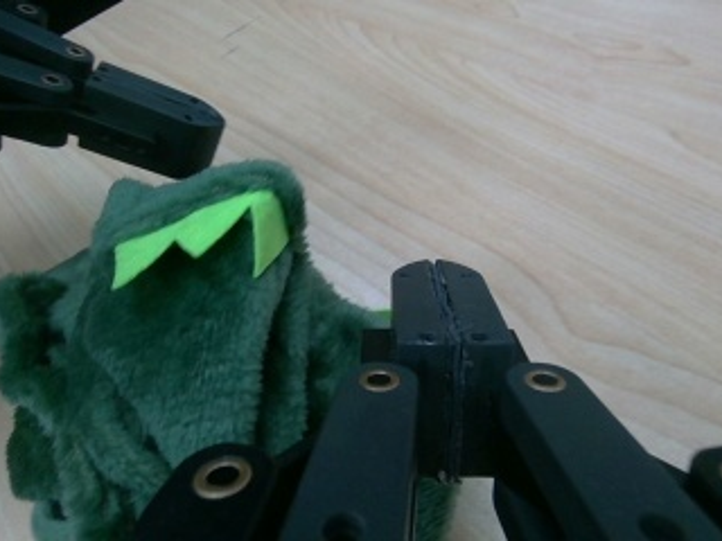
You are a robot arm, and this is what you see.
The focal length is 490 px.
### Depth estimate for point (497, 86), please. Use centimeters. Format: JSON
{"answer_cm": 25.0}

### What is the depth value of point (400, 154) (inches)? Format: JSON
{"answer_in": 9.3}

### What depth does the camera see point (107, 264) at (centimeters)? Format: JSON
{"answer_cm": 9.5}

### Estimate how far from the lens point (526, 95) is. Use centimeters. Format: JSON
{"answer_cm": 24.0}

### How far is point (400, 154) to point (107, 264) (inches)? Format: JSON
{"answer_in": 6.5}

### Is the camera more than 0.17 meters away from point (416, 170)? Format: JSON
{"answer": true}

